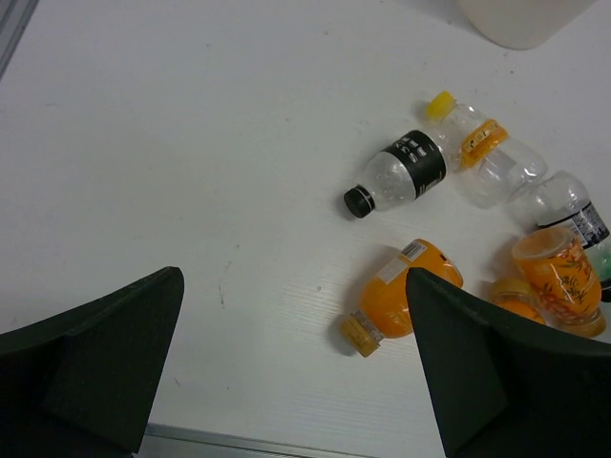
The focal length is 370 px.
After turning this image a quarter turn clockwise, is the cap at pixel (359, 200) below or above the bottle at pixel (501, 167)? -> Above.
Sliding the cap at pixel (359, 200) straight sideways in the image until it meets the bottle at pixel (501, 167), which direction would it travel: right or left? -> Right.
Compared with the spot now at the image centre, does the dark label at pixel (418, 153) slip out of the picture earlier or later when the camera turns left? -> Earlier.
Suppose the picture is rotated 270 degrees clockwise. Is the dark label at pixel (418, 153) then in the bottom or top half? -> Top.
